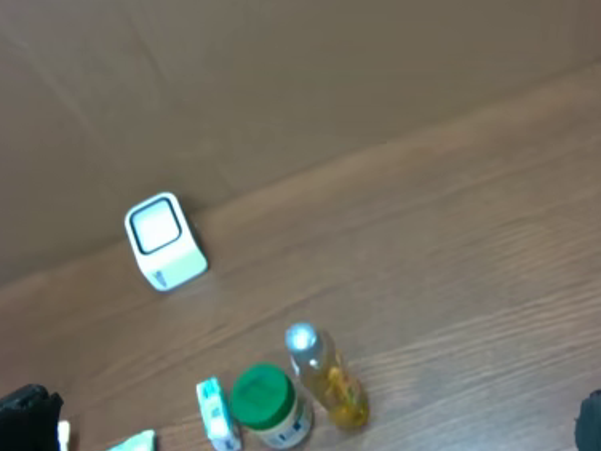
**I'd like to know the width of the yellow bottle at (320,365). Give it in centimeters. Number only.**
4.3

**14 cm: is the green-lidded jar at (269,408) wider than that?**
Nope.

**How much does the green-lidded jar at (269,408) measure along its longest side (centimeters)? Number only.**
9.6

